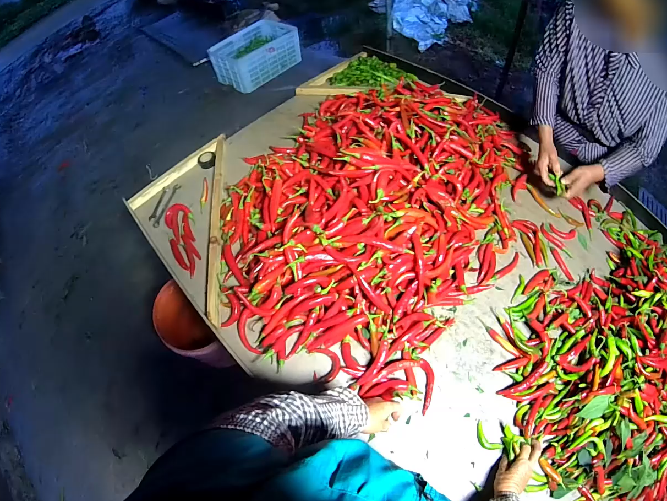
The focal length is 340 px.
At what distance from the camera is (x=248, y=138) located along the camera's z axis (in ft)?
3.485

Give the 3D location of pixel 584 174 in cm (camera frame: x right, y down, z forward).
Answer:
(68.8, -18.2, 71.1)

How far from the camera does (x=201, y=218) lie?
0.886m

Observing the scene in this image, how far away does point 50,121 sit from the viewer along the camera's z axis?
2.400 m

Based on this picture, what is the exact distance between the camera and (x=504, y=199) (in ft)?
2.789

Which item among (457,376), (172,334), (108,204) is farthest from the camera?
(108,204)

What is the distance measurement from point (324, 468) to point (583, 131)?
41.68 inches

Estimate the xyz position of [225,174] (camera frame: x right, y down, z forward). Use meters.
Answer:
(-0.320, -0.227, 0.960)

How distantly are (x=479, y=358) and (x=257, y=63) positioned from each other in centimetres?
224.8

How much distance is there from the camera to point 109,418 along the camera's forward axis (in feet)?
3.918

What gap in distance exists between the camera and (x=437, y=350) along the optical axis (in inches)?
27.12

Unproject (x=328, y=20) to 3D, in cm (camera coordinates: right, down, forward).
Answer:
(3.6, -319.8, 397.0)

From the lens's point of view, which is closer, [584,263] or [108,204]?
[584,263]

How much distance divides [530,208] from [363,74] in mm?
797

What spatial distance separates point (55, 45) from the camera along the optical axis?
3504 mm

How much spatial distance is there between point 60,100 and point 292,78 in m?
2.761

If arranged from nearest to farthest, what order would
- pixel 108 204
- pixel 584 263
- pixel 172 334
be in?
pixel 584 263
pixel 172 334
pixel 108 204

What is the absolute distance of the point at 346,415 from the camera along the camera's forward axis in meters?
0.484

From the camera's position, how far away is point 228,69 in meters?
2.139

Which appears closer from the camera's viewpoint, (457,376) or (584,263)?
(457,376)

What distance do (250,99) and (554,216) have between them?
7.155ft

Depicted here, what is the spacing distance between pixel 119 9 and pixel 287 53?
455.7cm
